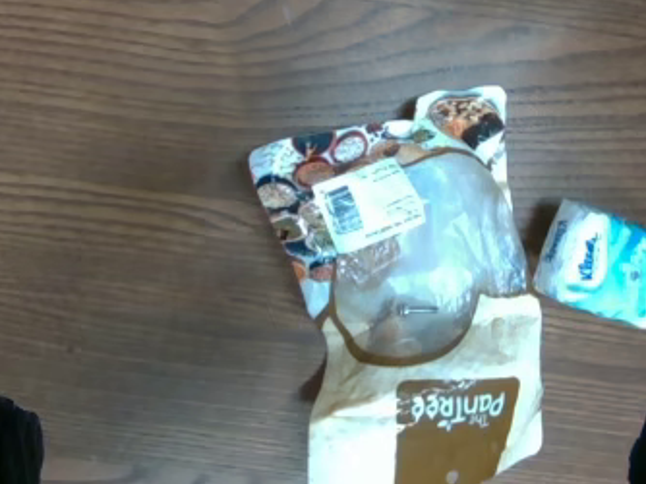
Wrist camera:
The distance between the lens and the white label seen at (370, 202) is 31.6 centimeters.
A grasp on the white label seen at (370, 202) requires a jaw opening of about 4.7 centimeters.
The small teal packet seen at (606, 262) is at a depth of 33.3 centimeters.
